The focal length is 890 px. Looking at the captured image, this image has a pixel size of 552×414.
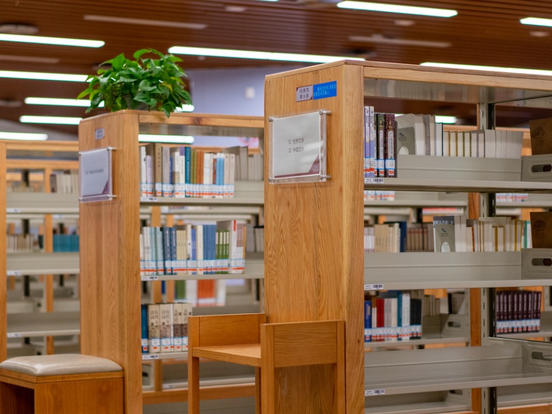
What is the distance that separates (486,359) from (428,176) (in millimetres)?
967

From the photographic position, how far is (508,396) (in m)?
6.16

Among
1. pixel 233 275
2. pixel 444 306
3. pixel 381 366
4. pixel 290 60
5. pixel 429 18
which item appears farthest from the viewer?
pixel 290 60

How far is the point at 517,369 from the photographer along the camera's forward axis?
437 centimetres

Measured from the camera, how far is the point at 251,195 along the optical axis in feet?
18.9

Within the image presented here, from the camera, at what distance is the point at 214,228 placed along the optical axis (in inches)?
219

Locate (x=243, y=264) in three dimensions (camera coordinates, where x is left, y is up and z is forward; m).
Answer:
(0.20, -0.36, 5.65)

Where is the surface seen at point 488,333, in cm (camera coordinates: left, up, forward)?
(-111, -66, 470)

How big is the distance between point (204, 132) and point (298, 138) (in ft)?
6.30

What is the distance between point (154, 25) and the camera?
8.71 meters

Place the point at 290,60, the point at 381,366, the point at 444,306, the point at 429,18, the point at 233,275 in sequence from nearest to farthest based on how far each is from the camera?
the point at 381,366
the point at 233,275
the point at 444,306
the point at 429,18
the point at 290,60

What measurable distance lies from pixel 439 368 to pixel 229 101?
882 cm

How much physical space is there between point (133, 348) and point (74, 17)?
4370 millimetres

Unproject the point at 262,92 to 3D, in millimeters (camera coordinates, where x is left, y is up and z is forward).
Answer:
(193, 1621, 12586)

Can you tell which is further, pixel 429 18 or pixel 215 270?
pixel 429 18

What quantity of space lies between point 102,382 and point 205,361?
6.33 ft

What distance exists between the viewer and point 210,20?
8.54 meters

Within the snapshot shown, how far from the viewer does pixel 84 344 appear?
536cm

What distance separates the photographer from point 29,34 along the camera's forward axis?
29.1ft

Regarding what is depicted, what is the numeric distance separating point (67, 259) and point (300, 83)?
11.3ft

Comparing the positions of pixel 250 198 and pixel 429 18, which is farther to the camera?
pixel 429 18

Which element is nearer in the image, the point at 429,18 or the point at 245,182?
the point at 245,182

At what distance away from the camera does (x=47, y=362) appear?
15.3 feet
